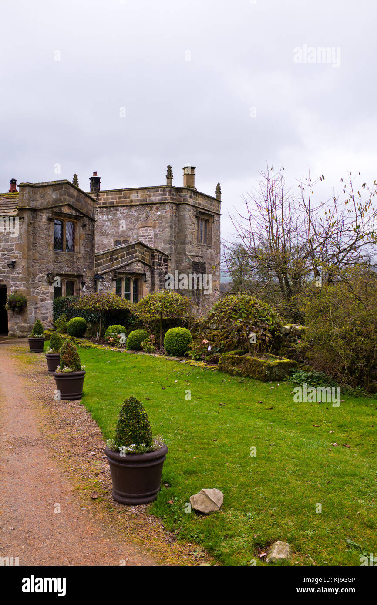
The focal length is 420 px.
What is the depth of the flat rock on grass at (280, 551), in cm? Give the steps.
Opposite edges: (267, 553), (292, 553)
Physical size ≈ 24.6 cm
Size in pixels = 292 - 267 = 25 px
Distance = focal length * physical size / size in pixels = 420 * 24.6 / 25 = 413.3 cm
